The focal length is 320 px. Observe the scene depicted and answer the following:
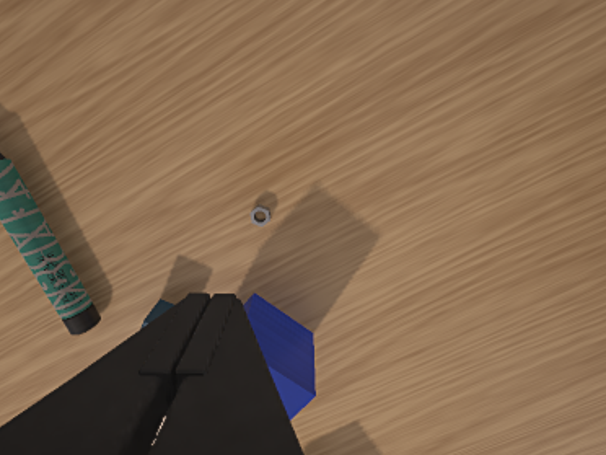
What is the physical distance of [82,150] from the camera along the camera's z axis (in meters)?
0.160

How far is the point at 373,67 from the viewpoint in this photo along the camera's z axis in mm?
144

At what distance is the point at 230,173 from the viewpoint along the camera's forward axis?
0.535 feet

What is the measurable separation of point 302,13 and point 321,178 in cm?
7.5

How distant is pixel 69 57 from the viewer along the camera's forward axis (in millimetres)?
145

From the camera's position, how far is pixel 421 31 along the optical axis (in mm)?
139

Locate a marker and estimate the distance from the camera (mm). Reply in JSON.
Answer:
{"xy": [30, 232], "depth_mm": 161}

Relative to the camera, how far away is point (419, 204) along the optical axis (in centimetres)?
16.8

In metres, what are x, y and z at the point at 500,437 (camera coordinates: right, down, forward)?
(0.136, 0.141, 0.227)

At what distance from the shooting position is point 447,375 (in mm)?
208

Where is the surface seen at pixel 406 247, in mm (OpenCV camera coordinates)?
(57, 10, 177)

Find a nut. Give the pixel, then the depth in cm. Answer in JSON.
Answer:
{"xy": [258, 220], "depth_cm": 16.9}

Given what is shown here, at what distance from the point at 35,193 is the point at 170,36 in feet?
0.353

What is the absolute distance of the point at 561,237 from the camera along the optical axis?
0.174 meters

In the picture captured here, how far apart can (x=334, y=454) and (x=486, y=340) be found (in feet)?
0.427
